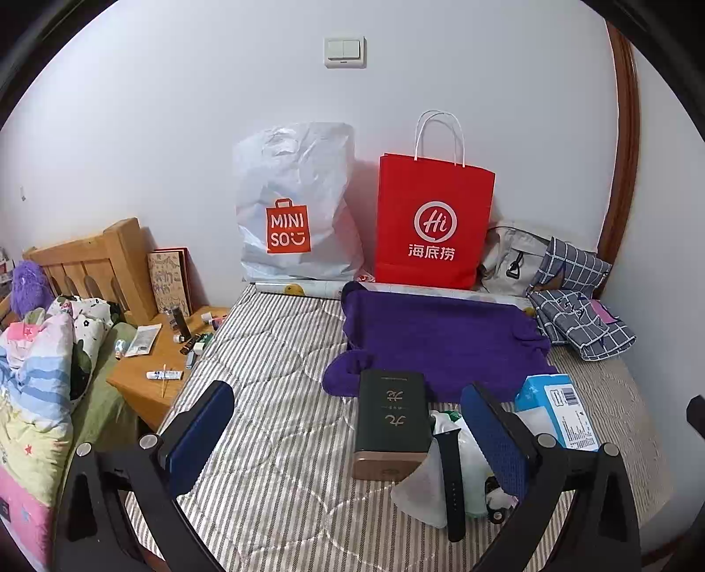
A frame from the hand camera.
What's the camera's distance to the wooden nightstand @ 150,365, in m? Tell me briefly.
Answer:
The wooden nightstand @ 150,365 is at a depth of 0.575 meters.
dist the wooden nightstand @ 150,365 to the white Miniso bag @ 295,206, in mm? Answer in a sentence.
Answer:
The actual distance between the wooden nightstand @ 150,365 and the white Miniso bag @ 295,206 is close to 567 millimeters.
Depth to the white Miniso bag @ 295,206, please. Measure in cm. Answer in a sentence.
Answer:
Seen from the camera, the white Miniso bag @ 295,206 lies at a depth of 45.1 centimeters.
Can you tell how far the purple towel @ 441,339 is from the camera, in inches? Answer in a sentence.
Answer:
Along the camera's viewing axis, the purple towel @ 441,339 is 17.6 inches out.
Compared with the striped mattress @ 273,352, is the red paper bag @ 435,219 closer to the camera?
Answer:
No.
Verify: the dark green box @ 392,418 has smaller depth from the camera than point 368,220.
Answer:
Yes.
